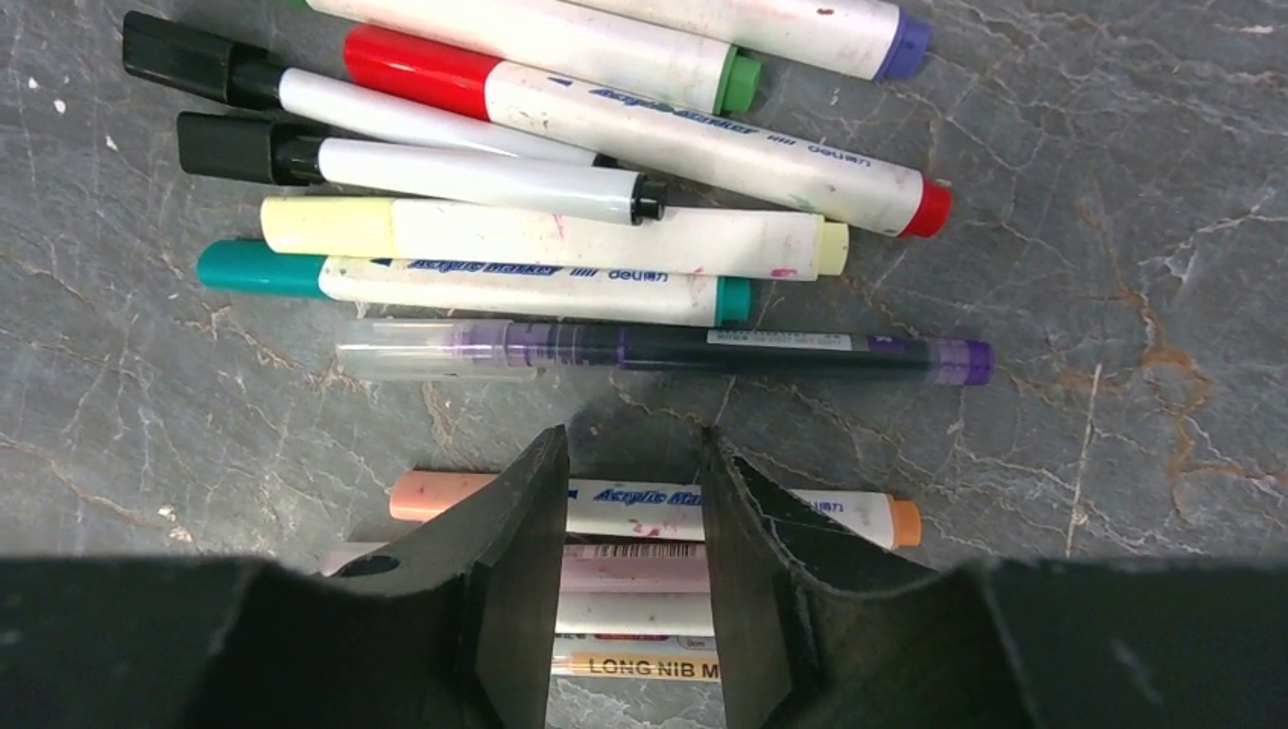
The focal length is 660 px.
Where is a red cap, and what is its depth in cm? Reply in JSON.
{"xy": [409, 67], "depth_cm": 12.9}
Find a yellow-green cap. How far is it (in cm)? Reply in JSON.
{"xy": [834, 231], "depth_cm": 12.7}
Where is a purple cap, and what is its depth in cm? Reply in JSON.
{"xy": [906, 53], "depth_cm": 12.0}
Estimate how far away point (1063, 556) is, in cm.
15.1
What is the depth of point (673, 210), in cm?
12.9
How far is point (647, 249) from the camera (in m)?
0.131
